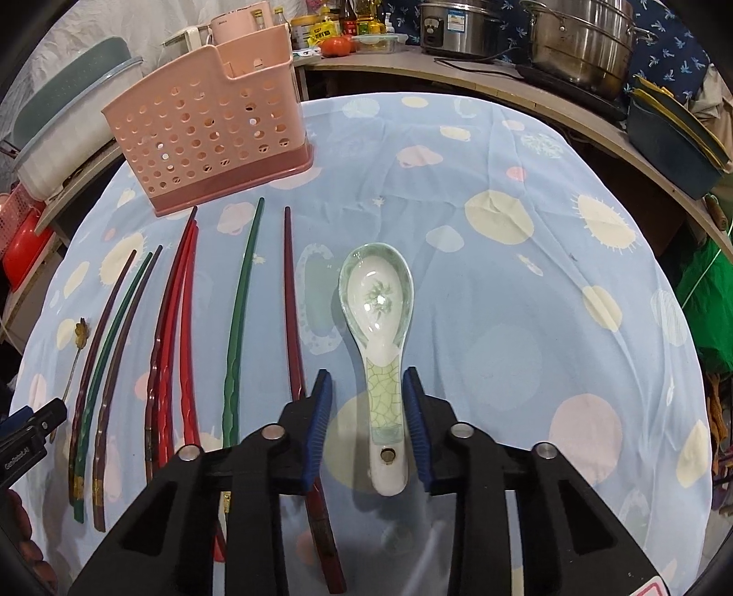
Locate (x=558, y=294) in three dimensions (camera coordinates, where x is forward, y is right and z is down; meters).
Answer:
(0.139, 0.110, -0.008)

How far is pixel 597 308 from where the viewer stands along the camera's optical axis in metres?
0.13

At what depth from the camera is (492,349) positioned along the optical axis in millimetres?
130

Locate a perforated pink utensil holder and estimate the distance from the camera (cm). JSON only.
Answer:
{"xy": [216, 138], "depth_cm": 18.8}

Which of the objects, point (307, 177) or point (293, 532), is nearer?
point (293, 532)

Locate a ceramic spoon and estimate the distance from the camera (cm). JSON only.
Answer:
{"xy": [378, 330], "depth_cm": 13.5}

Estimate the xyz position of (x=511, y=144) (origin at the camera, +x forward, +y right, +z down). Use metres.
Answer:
(0.235, 0.150, -0.173)

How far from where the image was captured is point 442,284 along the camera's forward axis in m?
0.15

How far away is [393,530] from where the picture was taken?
0.300 feet

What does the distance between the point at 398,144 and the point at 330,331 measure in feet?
0.66

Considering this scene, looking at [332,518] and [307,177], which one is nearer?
[332,518]

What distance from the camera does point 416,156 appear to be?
22.5 centimetres

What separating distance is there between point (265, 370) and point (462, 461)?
0.10m

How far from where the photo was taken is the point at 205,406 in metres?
0.13

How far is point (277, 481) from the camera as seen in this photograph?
0.06 metres

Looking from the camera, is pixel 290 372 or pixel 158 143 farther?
pixel 158 143

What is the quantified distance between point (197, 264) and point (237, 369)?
0.10 m

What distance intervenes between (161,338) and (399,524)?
0.17 m

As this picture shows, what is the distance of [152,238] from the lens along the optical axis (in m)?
0.21
